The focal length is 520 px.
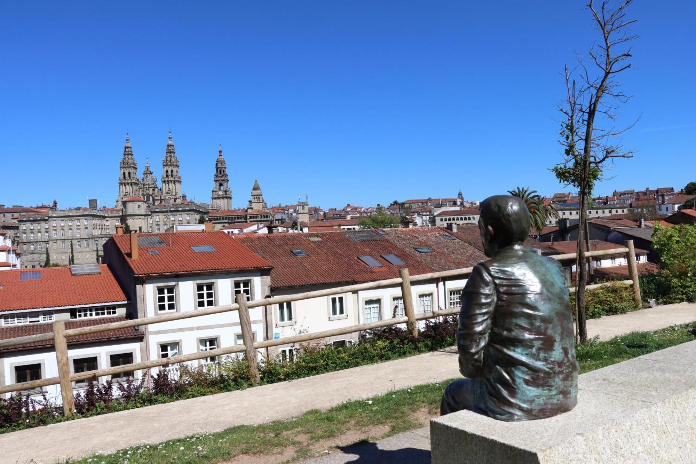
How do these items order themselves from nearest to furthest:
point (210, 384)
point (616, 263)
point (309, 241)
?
1. point (210, 384)
2. point (309, 241)
3. point (616, 263)

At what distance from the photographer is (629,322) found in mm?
9992

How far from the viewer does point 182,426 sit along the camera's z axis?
586 centimetres

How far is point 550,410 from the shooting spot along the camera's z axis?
10.8 feet

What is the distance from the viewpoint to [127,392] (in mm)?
7188

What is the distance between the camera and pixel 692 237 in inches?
484

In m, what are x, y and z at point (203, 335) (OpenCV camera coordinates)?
(-7.91, 5.63, 28.66)

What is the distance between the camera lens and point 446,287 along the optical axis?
110 feet

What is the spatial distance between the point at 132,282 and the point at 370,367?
80.2 feet

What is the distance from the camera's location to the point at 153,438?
5.54 meters

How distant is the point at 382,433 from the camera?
5.23 m

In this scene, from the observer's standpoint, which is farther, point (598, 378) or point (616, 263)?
point (616, 263)

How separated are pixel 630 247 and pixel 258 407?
8.96 meters

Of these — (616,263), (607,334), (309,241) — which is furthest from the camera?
(616,263)

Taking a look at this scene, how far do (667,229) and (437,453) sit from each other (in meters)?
12.0

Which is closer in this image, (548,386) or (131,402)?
(548,386)

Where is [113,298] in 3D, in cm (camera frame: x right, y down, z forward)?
(-1324, 377, 2956)

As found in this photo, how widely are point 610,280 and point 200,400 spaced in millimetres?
9355

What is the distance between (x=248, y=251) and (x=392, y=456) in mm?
29202

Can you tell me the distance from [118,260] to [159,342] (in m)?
8.15

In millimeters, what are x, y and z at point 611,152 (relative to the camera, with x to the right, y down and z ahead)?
(4274, -1279, 8484)

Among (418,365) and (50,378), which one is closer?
(50,378)

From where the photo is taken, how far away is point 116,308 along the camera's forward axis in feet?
97.2
